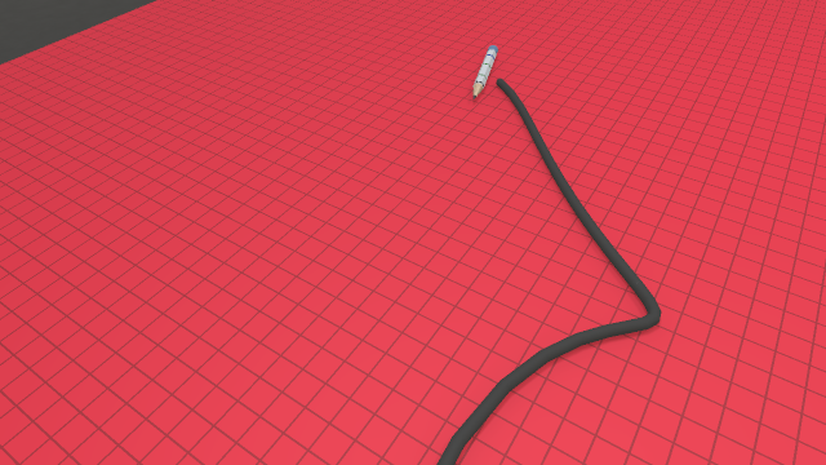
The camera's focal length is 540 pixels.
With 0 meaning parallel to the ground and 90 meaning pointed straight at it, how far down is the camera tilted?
roughly 44°
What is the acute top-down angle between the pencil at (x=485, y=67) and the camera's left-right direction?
roughly 74°
